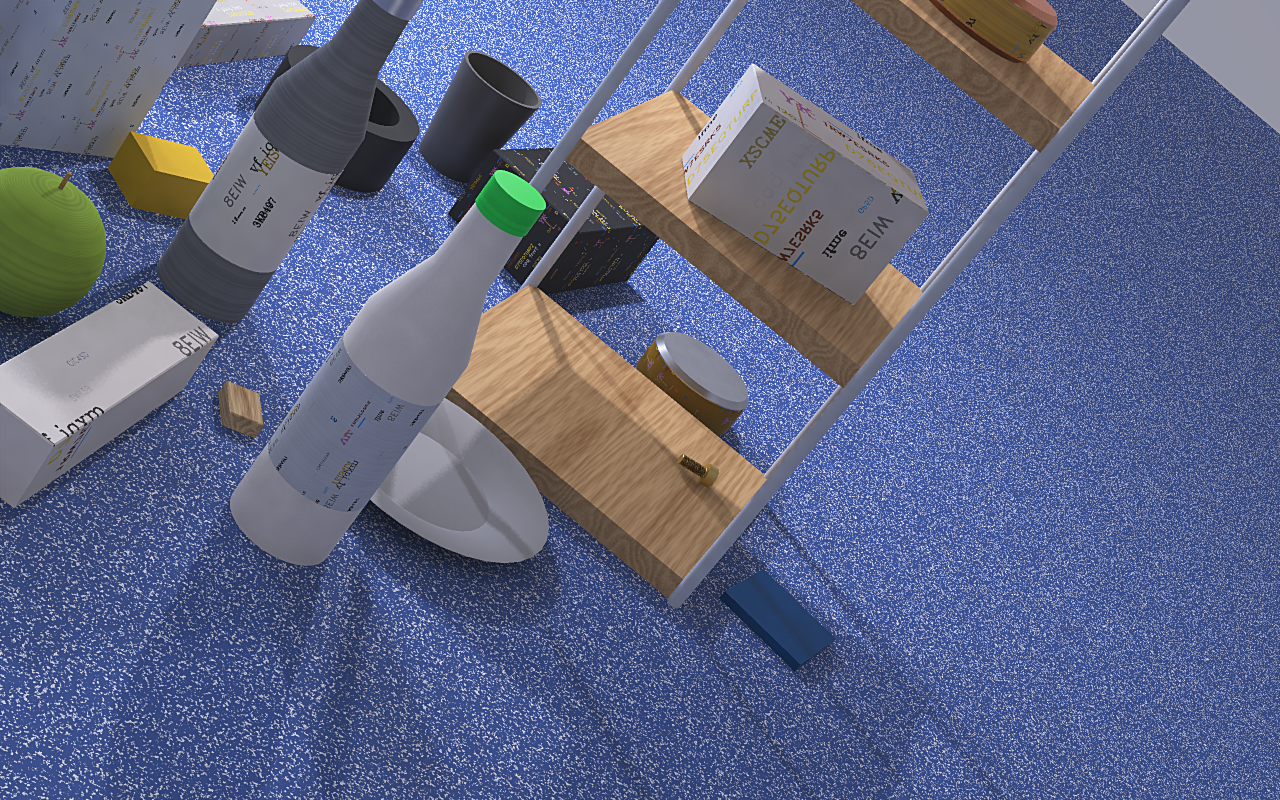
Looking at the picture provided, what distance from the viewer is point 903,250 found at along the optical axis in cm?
223.6

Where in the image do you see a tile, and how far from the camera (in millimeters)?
[777,619], 1330 millimeters

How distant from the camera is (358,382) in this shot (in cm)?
100.5

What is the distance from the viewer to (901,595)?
1.501 m

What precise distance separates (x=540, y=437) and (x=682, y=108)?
0.849ft

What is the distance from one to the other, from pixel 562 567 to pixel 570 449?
4.45 inches

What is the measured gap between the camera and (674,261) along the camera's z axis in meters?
1.760

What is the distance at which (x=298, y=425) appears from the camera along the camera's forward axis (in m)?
1.028

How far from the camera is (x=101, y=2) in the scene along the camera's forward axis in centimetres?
117.3

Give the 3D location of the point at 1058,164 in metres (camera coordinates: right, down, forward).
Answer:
(0.652, -0.367, 3.167)

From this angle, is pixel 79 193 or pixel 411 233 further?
pixel 411 233

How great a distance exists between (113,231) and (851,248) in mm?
448

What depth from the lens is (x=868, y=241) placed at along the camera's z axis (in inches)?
49.63

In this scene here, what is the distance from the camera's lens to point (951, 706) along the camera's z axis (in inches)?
55.32

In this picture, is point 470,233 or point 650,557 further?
point 650,557

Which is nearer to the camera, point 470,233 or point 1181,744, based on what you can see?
point 470,233

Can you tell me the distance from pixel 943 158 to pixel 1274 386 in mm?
599

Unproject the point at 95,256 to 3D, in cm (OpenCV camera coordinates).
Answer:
(-28.3, -7.5, 105.7)

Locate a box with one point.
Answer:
(803, 185)
